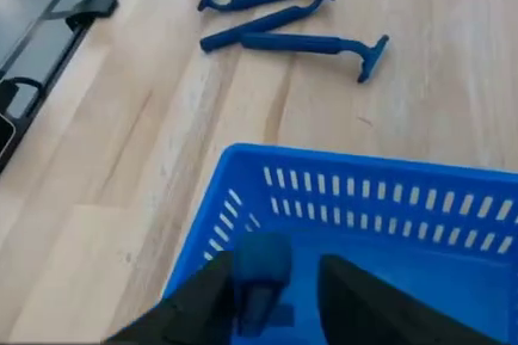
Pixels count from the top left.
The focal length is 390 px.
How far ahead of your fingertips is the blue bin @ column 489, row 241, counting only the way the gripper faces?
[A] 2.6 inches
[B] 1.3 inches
[A] 2.6 inches
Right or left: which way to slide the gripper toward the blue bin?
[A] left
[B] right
[B] right
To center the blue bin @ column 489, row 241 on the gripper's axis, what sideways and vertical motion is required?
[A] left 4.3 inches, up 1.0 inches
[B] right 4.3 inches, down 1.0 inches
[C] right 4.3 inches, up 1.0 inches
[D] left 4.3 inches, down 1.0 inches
[B] right 4.3 inches, down 1.0 inches
